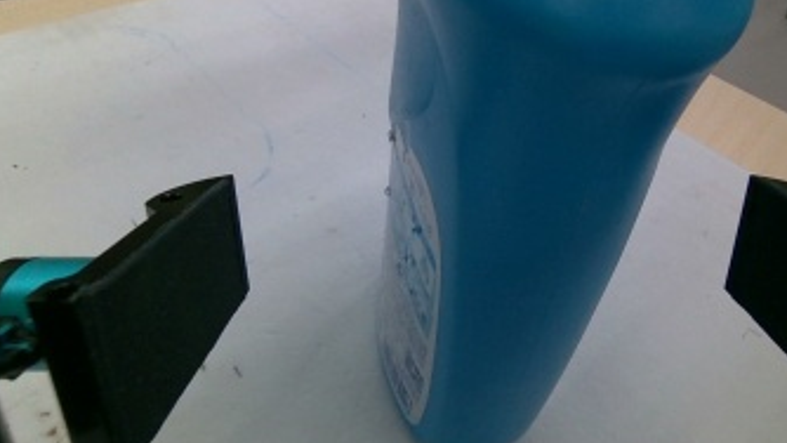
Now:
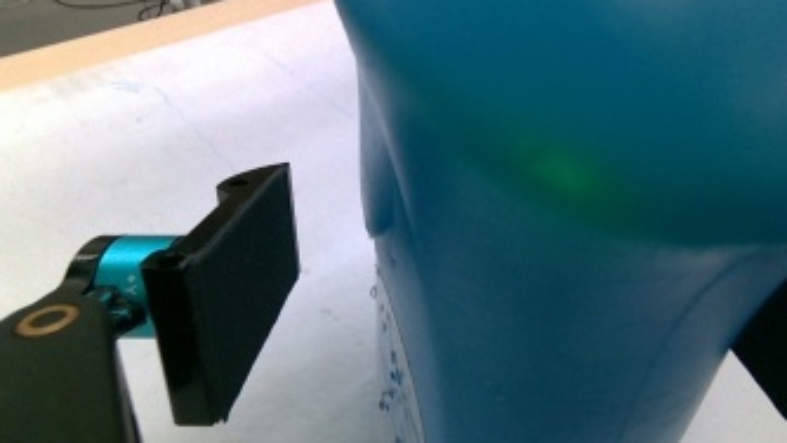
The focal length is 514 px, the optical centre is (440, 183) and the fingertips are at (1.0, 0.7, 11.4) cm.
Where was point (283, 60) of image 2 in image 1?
[283, 12]
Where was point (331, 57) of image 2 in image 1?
[326, 12]
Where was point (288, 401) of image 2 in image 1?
[303, 301]
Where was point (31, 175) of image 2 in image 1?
[52, 109]
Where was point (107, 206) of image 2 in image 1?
[126, 138]
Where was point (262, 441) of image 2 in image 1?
[282, 331]
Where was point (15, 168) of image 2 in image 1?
[36, 102]
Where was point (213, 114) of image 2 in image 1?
[219, 59]
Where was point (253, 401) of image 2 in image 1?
[270, 304]
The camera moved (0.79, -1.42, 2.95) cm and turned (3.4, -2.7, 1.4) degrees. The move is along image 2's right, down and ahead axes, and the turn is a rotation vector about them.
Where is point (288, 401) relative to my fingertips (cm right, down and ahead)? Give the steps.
In image 1: (303, 301)
Lens distortion: small
Corrected for the turn = (303, 301) rotated by (-3.4, 2.7, -1.4) degrees = (330, 335)
Disparity in y = 335 - 401 = -66 px
Pixels from centre = 335 - 183 = 152 px
Depth = (focal length · move down - pixels from centre · move ahead) / disparity = (514 · (-1.42) - 152 · 2.95) / (-66) = (-729.88 - 448.4) / (-66) = -1178.28 / (-66) = 17.9 cm
Right of the camera ≈ -5.4 cm
Down from the camera ≈ 7.7 cm
From the fingertips = (right, down, depth) - fingertips = (-5.4, 7.7, 17.9) - (1.0, 0.7, 11.4) = (-6.4, 7.0, 6.5) cm
Between the fingers? no
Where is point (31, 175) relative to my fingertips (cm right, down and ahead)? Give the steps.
In image 1: (52, 109)
Lens distortion: small
Corrected for the turn = (52, 109) rotated by (-3.4, 2.7, -1.4) degrees = (90, 151)
Disparity in x = 90 - 31 = 59 px
Pixels from centre = 90 - 440 = -350 px
Depth = (focal length · move right - pixels from centre · move ahead) / disparity = (514 · 0.79 - (-350) · 2.95) / 59 = (406.06 - (-1032.5)) / 59 = 1438.56 / 59 = 24.4 cm
Right of the camera ≈ -19.7 cm
Down from the camera ≈ -0.4 cm
From the fingertips = (right, down, depth) - fingertips = (-19.7, -0.4, 24.4) - (1.0, 0.7, 11.4) = (-20.7, -1.1, 13.0) cm
Between the fingers? no
